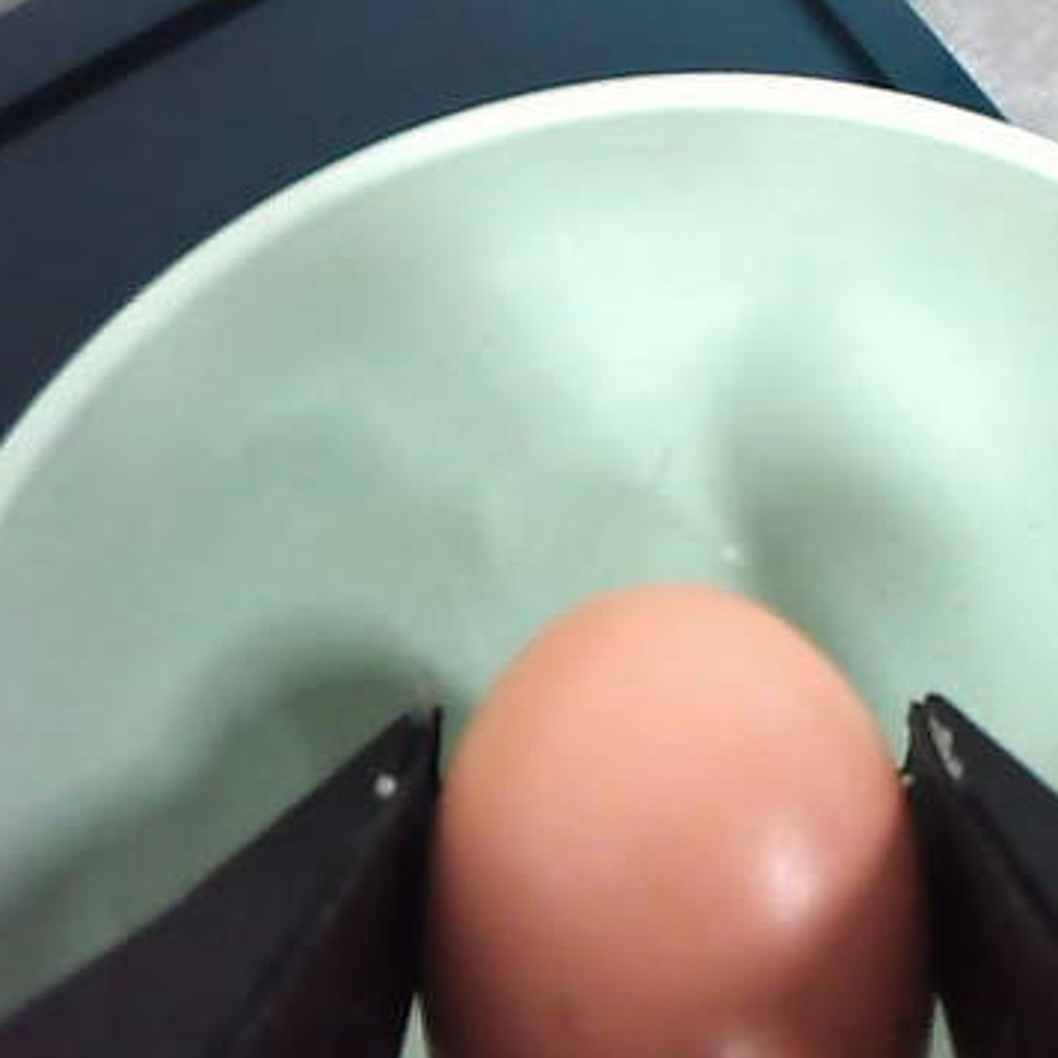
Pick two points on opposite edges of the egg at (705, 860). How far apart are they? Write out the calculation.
Real span ≈ 3.9 cm
Opposite edges: (434, 860), (917, 860)
Span in the image = 917 - 434 = 483 px
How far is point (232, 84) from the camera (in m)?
0.179
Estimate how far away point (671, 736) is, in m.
0.105
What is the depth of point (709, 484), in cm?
15.6
